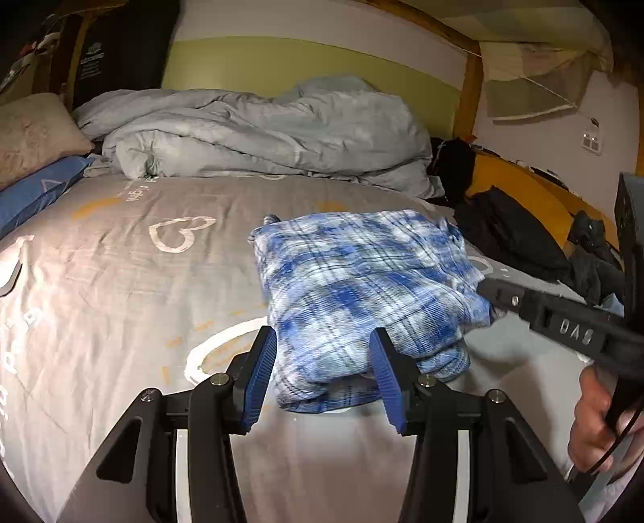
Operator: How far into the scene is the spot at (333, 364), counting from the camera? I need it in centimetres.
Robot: approx. 13.7 centimetres
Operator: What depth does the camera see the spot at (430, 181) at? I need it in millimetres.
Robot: approx. 771 millimetres
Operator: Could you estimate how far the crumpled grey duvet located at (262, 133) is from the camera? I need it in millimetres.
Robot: approx. 613 millimetres
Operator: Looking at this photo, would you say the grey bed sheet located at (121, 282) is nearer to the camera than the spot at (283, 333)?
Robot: nope
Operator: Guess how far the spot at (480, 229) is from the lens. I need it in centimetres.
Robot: approx. 41.6 centimetres
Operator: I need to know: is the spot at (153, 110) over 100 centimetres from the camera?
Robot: nope
